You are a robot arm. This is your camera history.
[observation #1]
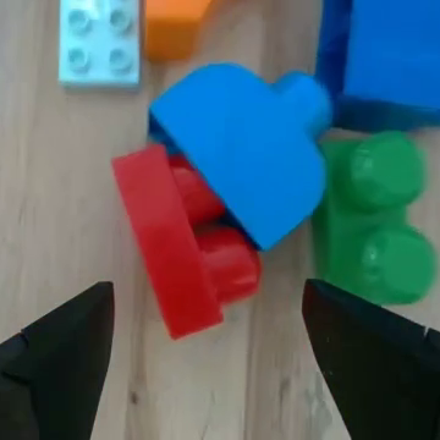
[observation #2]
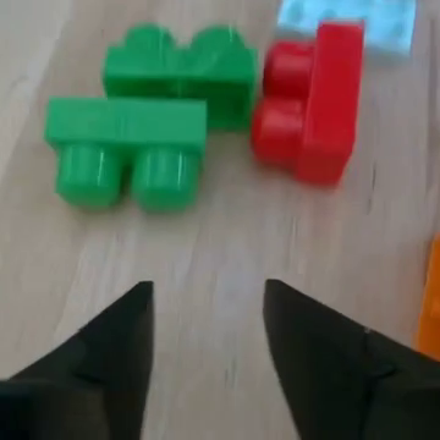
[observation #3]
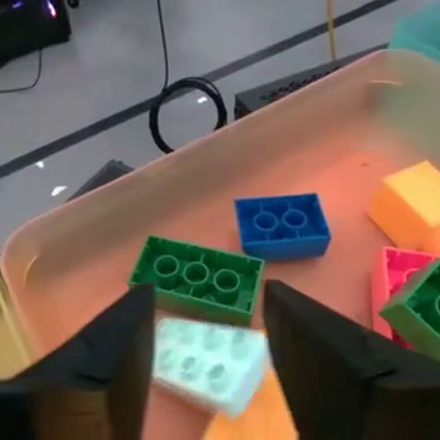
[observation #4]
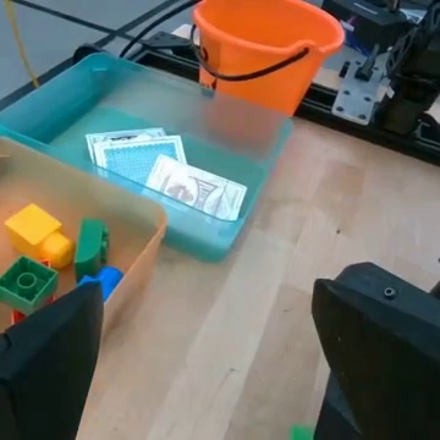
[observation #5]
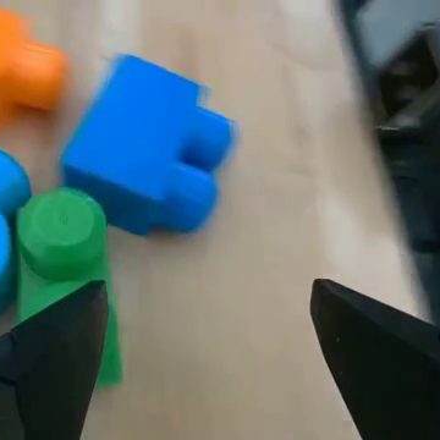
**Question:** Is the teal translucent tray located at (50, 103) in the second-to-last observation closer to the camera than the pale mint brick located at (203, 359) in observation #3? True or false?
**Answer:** false

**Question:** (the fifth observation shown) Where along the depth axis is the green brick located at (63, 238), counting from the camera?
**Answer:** 0.106 m

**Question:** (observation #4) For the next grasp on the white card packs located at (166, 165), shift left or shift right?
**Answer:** left

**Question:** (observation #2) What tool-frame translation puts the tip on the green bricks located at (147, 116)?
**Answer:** left 0.019 m, up 0.042 m and forward 0.061 m

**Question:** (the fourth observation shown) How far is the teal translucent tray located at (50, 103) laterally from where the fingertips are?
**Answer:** left 0.142 m

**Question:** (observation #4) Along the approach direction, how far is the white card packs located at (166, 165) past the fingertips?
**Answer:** 0.281 m

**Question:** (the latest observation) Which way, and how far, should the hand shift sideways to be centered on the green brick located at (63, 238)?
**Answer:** left 0.039 m

